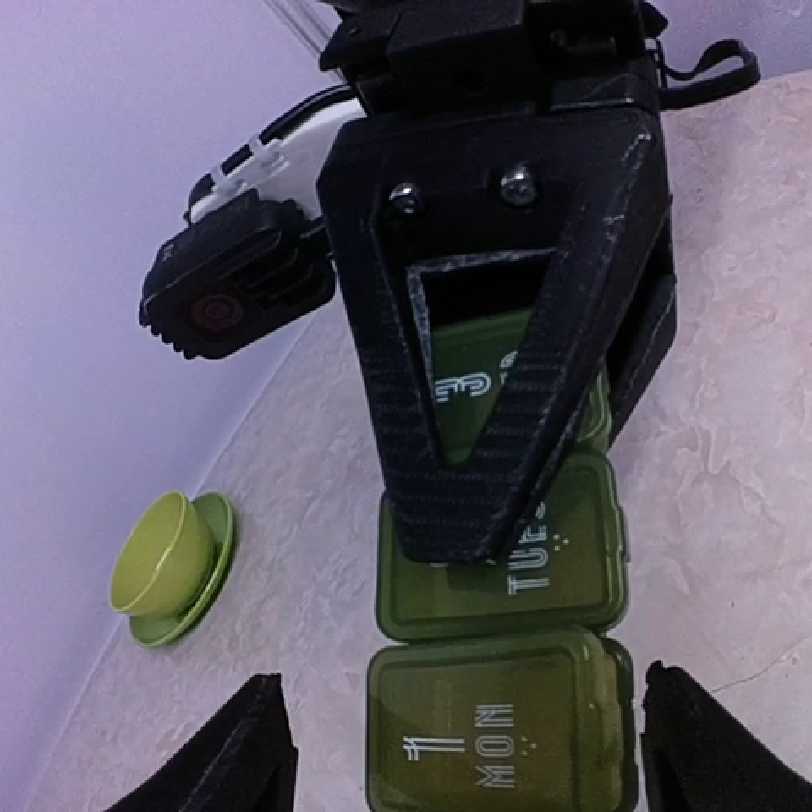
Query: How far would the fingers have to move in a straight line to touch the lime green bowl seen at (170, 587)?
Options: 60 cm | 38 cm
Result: 38 cm
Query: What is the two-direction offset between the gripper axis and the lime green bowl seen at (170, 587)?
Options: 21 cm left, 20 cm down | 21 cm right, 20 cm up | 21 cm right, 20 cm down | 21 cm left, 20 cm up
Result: 21 cm left, 20 cm down
